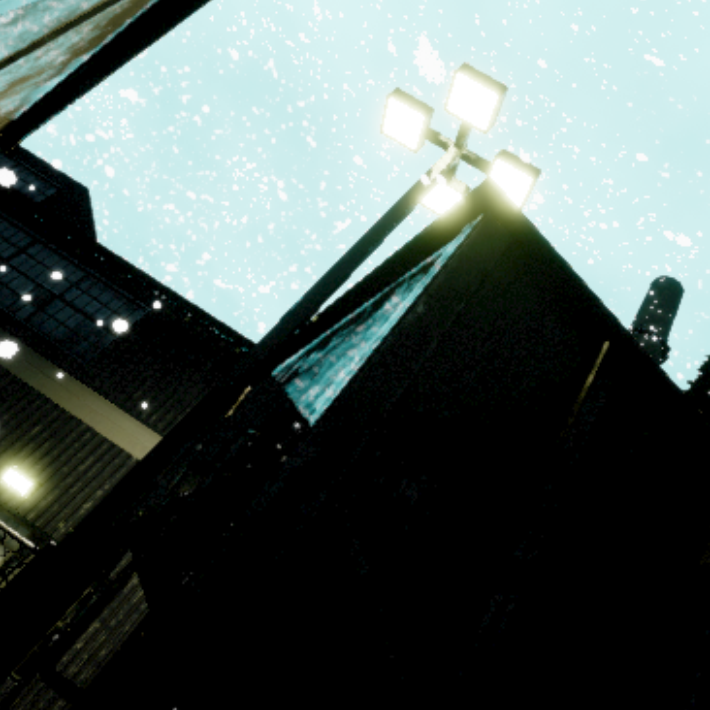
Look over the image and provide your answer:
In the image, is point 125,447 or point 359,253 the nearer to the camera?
point 359,253

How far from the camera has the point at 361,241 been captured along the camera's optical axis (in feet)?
24.5

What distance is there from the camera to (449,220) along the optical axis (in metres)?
2.26

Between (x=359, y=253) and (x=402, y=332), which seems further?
(x=359, y=253)

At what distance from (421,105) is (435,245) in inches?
274

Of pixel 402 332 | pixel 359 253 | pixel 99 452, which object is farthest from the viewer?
pixel 99 452

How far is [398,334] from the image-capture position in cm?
181

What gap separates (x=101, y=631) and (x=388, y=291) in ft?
28.2

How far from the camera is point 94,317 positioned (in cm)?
1207

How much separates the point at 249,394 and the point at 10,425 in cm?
817

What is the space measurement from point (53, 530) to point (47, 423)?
174cm

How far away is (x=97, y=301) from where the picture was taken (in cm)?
1224

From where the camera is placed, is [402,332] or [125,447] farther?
[125,447]

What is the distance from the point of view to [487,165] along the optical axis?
8.55 m

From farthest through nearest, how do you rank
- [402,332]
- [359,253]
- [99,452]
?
[99,452] → [359,253] → [402,332]

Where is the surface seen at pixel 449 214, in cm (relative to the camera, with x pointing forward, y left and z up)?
(224, -35, 52)

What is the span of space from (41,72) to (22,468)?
9.11m

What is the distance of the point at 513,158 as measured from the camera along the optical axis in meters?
8.28

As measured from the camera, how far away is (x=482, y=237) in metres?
2.07

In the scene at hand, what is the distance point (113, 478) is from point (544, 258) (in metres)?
9.64

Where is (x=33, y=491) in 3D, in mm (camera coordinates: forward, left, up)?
(10193, 4627, -1981)

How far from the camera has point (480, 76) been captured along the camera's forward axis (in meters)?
7.70

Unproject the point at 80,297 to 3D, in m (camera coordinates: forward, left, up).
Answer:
(12.24, 4.90, 1.09)
